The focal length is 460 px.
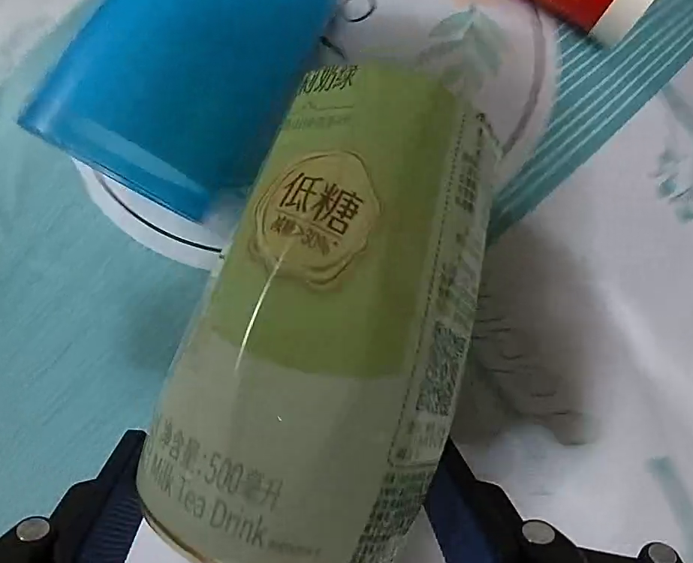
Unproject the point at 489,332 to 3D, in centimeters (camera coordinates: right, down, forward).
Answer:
(4.2, 1.4, 13.1)

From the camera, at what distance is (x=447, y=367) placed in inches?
3.28

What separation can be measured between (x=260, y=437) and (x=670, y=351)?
129 mm

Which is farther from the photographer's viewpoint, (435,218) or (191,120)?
(191,120)

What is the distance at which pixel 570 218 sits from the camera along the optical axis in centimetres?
13.2

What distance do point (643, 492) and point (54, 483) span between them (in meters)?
0.216

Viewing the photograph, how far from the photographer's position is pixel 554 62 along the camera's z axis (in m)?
0.140

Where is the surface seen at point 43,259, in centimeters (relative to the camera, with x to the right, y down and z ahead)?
(-12.2, -1.1, 16.0)

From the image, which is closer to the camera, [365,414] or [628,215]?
[365,414]

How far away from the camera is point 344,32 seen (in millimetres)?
153

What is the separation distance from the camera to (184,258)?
14.9 centimetres

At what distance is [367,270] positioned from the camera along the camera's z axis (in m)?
0.076

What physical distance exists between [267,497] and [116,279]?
4.55 inches

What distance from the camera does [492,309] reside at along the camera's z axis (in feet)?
0.432

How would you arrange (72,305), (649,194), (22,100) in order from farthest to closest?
(22,100)
(72,305)
(649,194)

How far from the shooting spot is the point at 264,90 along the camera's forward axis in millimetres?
122

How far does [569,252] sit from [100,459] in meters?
0.175

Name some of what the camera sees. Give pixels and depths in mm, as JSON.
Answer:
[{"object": "green milk-tea cup", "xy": [328, 323], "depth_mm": 73}]
